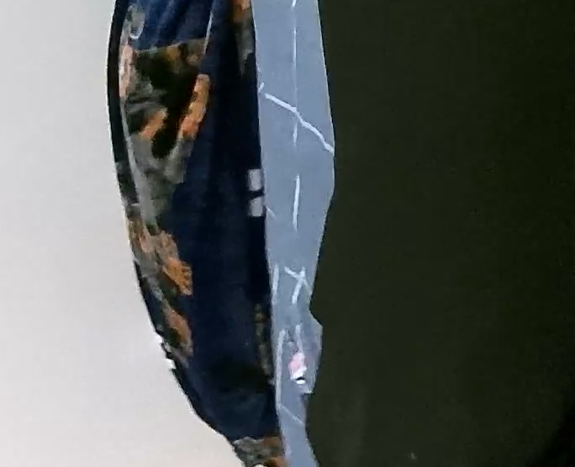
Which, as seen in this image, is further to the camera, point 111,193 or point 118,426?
point 118,426

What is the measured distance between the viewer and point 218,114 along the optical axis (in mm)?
482

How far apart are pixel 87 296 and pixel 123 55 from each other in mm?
369

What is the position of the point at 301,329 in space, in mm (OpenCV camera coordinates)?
(11, 76, 410)

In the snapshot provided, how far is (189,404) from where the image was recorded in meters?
0.83

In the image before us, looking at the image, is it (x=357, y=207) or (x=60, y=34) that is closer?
(x=357, y=207)

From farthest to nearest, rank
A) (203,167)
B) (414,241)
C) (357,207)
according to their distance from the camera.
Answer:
(203,167), (357,207), (414,241)

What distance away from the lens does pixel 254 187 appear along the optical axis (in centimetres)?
51.9

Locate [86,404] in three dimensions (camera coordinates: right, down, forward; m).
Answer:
(-0.361, 0.265, 0.819)

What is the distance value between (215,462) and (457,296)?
3.098ft

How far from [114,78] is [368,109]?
506 mm

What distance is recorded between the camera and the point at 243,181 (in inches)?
20.17

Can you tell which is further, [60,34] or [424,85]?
[60,34]

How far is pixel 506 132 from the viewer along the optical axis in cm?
9.2

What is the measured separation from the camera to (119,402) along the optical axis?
2.738 feet

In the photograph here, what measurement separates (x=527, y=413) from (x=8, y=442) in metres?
0.97

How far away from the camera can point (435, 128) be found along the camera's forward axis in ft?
0.38

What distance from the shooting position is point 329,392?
0.26 m

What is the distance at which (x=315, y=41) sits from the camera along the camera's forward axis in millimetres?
268

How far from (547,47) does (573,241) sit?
0.115 feet

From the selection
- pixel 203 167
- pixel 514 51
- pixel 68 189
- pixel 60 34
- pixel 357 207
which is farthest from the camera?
pixel 68 189

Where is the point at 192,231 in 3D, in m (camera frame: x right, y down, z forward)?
(-0.098, -0.005, 0.528)

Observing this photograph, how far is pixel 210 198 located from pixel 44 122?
29.9cm
